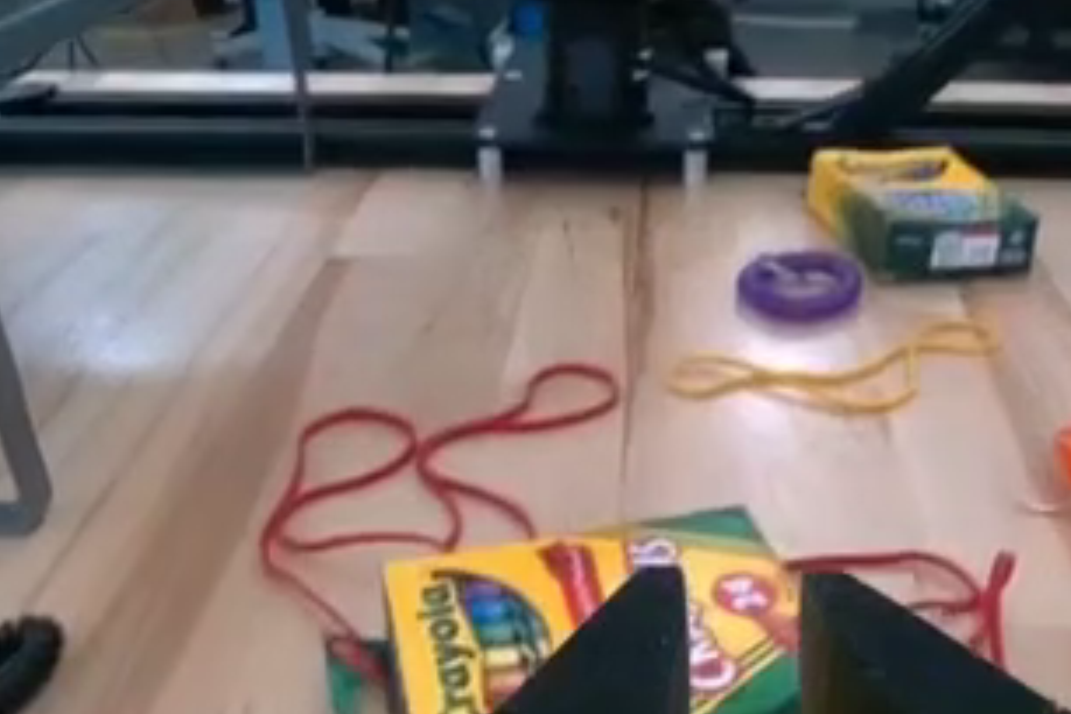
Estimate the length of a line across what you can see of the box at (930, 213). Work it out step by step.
Real size ≈ 9.9 cm
Edges: (813, 213), (1027, 213)
Size in pixels = 1027 - 813 = 214 px
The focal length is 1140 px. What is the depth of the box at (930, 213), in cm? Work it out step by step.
Depth = focal length · real size / size in pixels = 1140 · 9.9 / 214 = 52.7 cm
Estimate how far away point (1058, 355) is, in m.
0.437
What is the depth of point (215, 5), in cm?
315.6
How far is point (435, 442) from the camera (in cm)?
38.2
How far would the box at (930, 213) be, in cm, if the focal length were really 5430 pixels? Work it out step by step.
Depth = focal length · real size / size in pixels = 5430 · 9.9 / 214 = 251.2 cm
